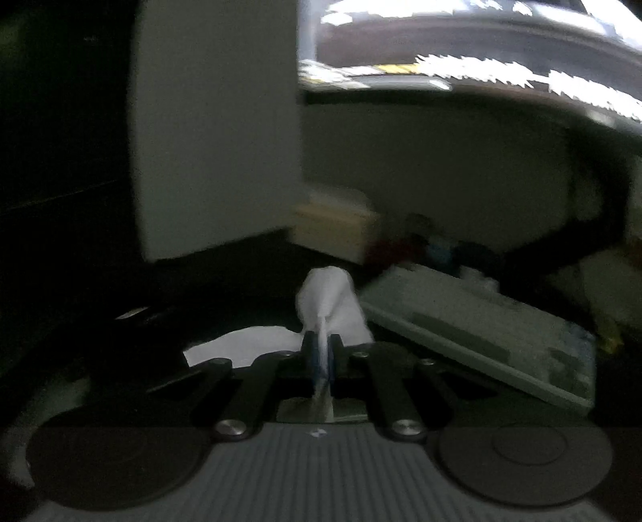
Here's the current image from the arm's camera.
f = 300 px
<question>Depth of point 368,149 from the viewer, in cm? Leave out the unit.</question>
<answer>60.6</answer>
<question>Estimate how far point 383,412 lies from point 368,149 in the physical scene. (Unit: cm) Leave out the unit.</question>
<answer>62.1</answer>
<question>Point 287,114 is how far from point 74,213, in cm? Leave out the unit.</question>
<answer>54.6</answer>
<question>camera to point 74,213 distance pls
(Unit: cm) Leave out the unit.</question>
<answer>48.5</answer>
<question>How far does the camera sit from point 287,114, in cm? Leave out the unit.</question>
<answer>68.8</answer>
<question>Range to point 256,376, in cm? Leave out the unit.</question>
<answer>7.9</answer>
<question>What is the true 3D distance from point 367,141 to point 206,188, in cm? Leave out the unit.</question>
<answer>35.4</answer>
<question>Distance of point 383,412 from the lens, in cm? Leave out the unit.</question>
<answer>6.0</answer>
